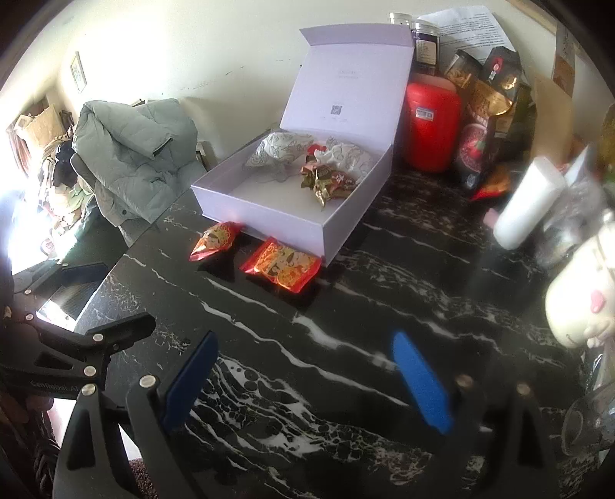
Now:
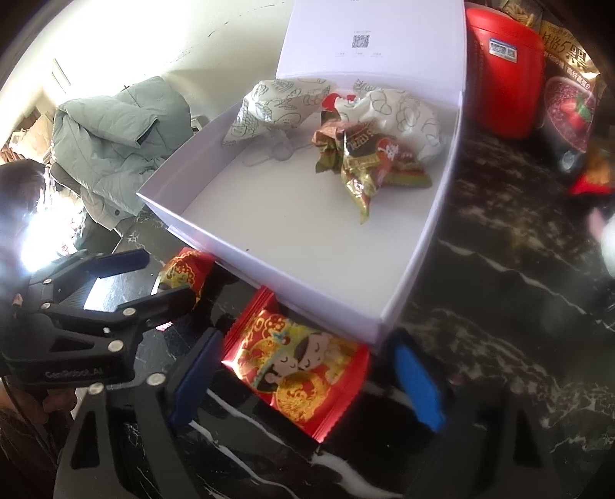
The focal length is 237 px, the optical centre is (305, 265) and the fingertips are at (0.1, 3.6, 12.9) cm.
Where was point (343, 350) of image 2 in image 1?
[309, 259]
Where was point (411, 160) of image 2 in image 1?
[351, 184]
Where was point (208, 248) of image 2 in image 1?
[240, 217]
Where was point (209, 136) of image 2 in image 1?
[237, 160]
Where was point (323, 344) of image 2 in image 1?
[300, 256]
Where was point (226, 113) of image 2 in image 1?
[248, 147]
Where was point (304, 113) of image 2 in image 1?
[296, 155]
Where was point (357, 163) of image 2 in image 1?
[320, 182]
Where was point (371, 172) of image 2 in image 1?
[327, 187]
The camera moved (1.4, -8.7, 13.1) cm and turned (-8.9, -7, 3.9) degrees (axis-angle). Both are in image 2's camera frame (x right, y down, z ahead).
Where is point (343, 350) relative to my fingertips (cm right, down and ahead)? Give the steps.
Same point in image 1: (309, 259)
Lens distortion: small
Without the rotation = (309, 259) rotated by (8.9, 7, -3.9) degrees = (337, 220)
Disparity in y = 220 - 350 = -130 px
Pixels from centre = 220 - 265 = -45 px
Depth = (focal length × move down - pixels from centre × move ahead) / disparity = (237 × (-8.7) - (-45) × 13.1) / (-130) = (-2061.9 - (-589.5)) / (-130) = -1472.4 / (-130) = 11.3 cm
Right of the camera ≈ 1.9 cm
Down from the camera ≈ 4.3 cm
Offset = (right, down, depth) - fingertips = (1.9, 4.3, 11.3) - (0.1, 3.6, 12.9) = (1.8, 0.7, -1.6) cm
Would closing now pinch that exact spot? yes
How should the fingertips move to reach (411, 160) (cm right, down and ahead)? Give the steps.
Same point in image 1: (351, 184)
Lens distortion: too large to triangulate
Depth by eye ≈ 14.3 cm
Right of the camera ≈ 7.4 cm
Down from the camera ≈ -7.4 cm
Offset = (right, down, depth) - fingertips = (7.4, -7.4, 14.3) - (0.1, 3.6, 12.9) = (7.3, -11.0, 1.4) cm
Would closing now pinch that exact spot? no
